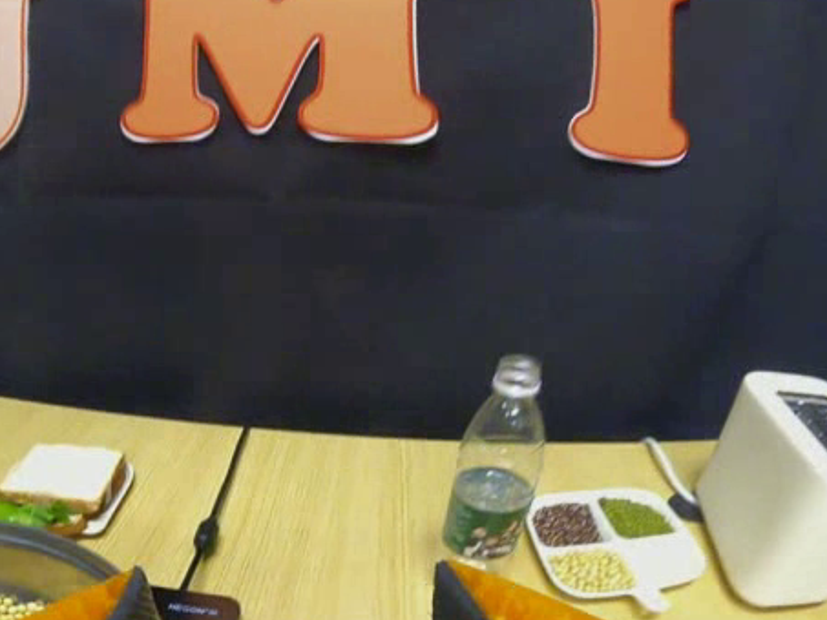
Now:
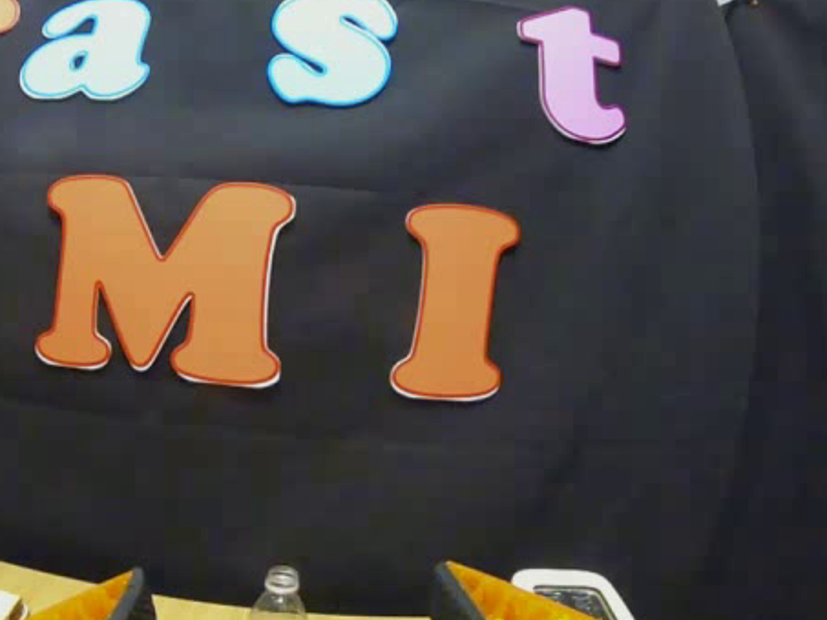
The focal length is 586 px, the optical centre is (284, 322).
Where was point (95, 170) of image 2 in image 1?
out of view
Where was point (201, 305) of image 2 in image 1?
[333, 48]
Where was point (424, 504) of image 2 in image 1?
[613, 299]
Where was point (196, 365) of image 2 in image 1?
[331, 120]
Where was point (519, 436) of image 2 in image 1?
[709, 215]
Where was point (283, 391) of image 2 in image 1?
[442, 149]
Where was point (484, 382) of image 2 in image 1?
[672, 144]
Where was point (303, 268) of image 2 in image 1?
[454, 9]
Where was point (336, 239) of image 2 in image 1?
out of view
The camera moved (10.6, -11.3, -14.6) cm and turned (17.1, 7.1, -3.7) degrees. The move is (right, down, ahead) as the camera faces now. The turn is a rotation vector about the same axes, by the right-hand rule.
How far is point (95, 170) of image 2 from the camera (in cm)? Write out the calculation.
Match in image 1: out of view, so can't triangulate
Estimated depth: about 78.8 cm
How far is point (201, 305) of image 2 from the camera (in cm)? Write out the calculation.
Match in image 1: (333, 48)
Lens distortion: too large to triangulate
Estimated depth: about 78.8 cm
